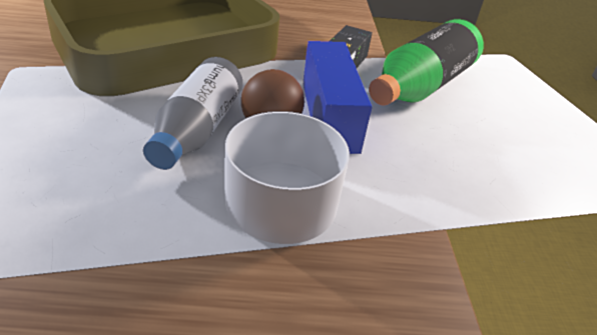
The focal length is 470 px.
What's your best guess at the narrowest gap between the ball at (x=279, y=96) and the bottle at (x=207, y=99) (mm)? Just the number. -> 10
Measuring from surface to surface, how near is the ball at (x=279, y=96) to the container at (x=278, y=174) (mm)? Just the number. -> 26
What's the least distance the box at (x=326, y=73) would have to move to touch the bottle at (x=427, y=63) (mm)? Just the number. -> 19
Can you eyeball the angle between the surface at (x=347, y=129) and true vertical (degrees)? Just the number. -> 0
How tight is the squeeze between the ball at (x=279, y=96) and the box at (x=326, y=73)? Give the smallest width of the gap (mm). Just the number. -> 12
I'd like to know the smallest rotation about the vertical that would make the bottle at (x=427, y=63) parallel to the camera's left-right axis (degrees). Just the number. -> 49
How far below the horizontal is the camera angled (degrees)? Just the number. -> 40
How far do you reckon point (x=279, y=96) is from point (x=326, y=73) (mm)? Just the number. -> 62
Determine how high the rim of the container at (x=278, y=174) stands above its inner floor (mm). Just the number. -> 55
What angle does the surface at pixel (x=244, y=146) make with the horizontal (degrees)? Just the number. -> 89
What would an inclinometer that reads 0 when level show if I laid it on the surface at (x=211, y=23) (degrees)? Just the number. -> 0
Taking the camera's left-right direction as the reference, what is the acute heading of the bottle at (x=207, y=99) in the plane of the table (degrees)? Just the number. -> 76
